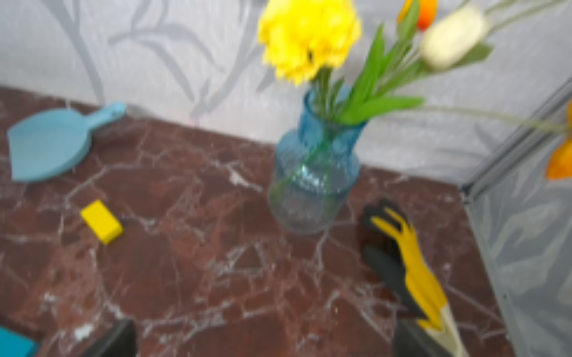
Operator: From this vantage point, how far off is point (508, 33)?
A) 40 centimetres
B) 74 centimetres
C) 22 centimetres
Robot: A
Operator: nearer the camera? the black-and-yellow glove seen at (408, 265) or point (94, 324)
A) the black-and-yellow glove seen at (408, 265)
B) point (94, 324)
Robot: B
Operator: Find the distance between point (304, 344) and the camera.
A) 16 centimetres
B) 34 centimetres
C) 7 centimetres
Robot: B
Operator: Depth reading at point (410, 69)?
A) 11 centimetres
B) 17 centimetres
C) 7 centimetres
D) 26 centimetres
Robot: D
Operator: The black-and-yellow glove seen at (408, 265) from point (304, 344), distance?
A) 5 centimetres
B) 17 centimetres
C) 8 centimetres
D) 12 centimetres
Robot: B
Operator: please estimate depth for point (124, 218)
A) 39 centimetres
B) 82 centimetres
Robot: A
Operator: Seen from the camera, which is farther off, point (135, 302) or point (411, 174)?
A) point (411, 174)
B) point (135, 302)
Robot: A
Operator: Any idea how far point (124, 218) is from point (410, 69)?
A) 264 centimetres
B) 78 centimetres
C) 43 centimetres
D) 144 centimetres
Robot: C
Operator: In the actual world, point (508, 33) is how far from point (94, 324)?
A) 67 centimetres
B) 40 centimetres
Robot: A
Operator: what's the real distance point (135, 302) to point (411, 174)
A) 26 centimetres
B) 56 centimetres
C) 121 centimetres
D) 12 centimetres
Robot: B
